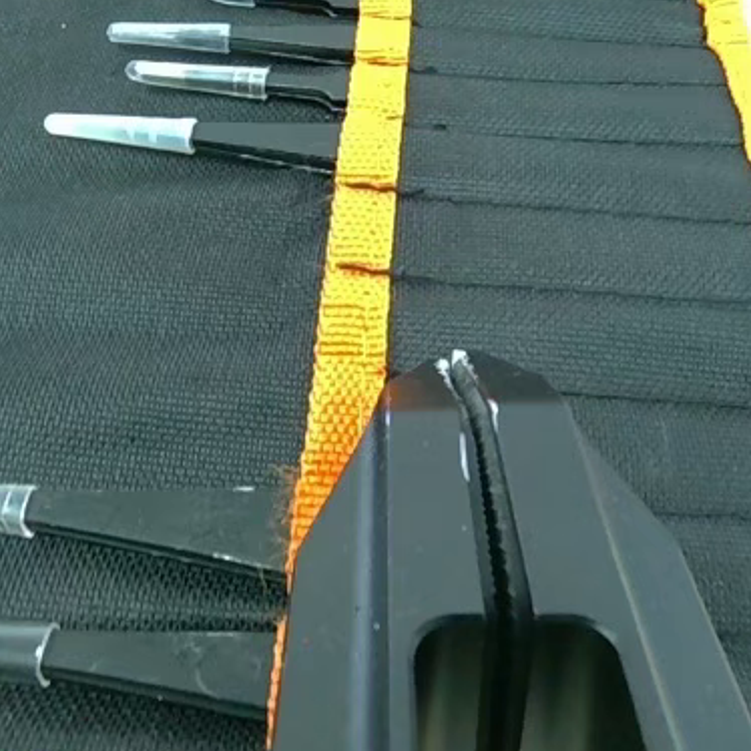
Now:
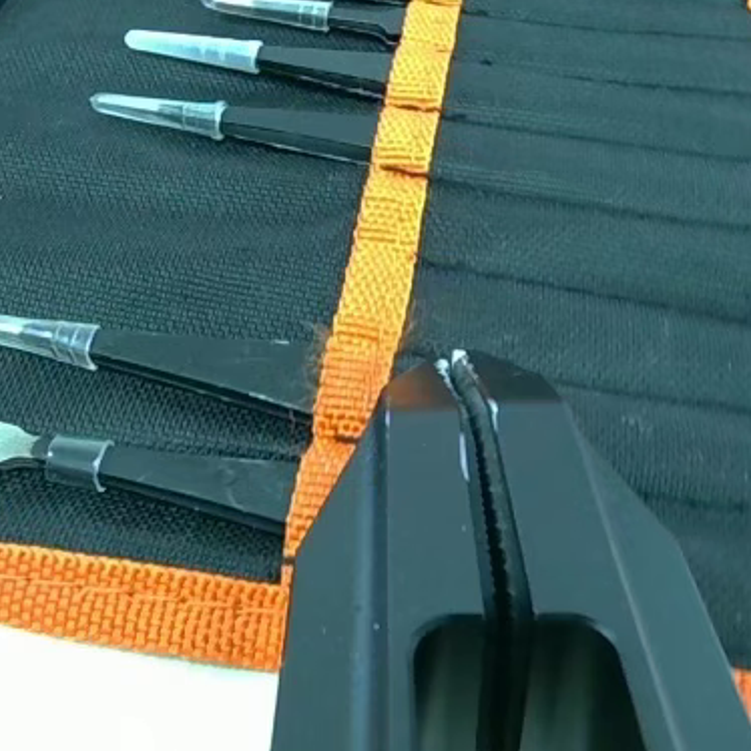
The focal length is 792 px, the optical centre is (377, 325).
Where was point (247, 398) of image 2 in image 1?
[211, 559]
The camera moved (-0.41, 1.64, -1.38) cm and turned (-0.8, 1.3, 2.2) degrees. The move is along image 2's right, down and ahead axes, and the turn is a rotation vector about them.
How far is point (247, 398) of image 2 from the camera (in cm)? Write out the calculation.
Match in image 1: (211, 559)
Lens distortion: small
Corrected for the turn = (211, 559) rotated by (0.8, -1.3, -2.2) degrees = (202, 555)
Parallax in y = 555 − 398 = 157 px
Pixels from centre = 555 − 325 = 230 px
Depth = (focal length × move down − pixels from centre × move ahead) ÷ parallax = (792 × 1.64 − 230 × (-1.38)) ÷ 157 = (1298.88 − (-317.4)) ÷ 157 = 1616.28 ÷ 157 = 10.3 cm
